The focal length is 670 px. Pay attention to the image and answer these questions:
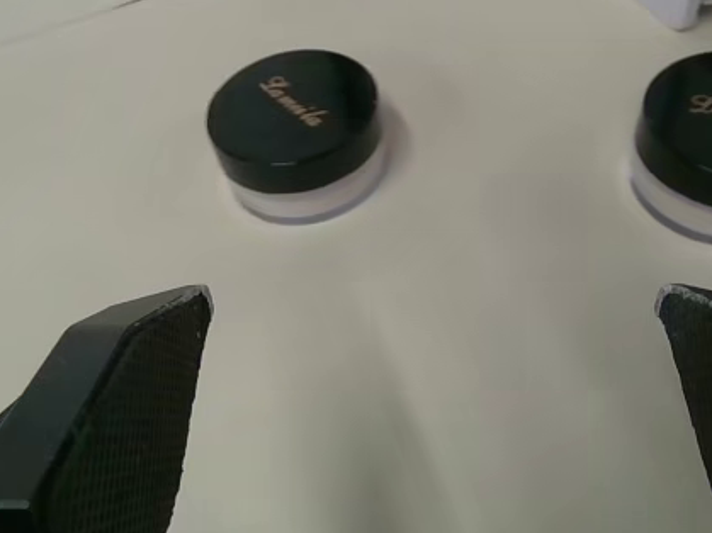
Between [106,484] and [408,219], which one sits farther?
[408,219]

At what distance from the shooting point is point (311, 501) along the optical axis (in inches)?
5.61

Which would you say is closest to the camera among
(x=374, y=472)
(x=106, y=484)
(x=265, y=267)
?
(x=106, y=484)

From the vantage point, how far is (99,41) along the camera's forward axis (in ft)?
0.878

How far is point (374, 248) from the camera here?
183mm

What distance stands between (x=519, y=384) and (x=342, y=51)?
143 mm

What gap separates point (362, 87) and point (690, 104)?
90 millimetres

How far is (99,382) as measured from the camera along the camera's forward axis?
0.219 feet

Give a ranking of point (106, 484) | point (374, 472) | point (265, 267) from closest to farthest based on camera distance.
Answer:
1. point (106, 484)
2. point (374, 472)
3. point (265, 267)

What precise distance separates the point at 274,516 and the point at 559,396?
0.067 metres

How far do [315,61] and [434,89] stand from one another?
4.2cm

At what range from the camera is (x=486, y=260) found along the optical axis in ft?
0.574

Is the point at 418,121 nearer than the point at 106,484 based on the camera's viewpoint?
No

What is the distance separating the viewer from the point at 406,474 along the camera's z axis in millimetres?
144

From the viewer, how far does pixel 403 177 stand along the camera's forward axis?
0.198 metres

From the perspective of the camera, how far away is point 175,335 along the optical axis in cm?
8.8

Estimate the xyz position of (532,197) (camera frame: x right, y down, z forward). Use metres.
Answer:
(0.049, -0.020, 0.186)

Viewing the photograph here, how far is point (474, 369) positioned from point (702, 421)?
70 mm

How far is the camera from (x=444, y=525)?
13.7 cm

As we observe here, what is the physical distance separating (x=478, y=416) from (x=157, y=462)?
0.288 feet

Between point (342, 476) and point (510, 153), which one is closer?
point (342, 476)

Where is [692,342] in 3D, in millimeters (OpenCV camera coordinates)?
(47, 10, 92)

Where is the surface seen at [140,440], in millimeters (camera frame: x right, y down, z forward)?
(-24, 19, 73)
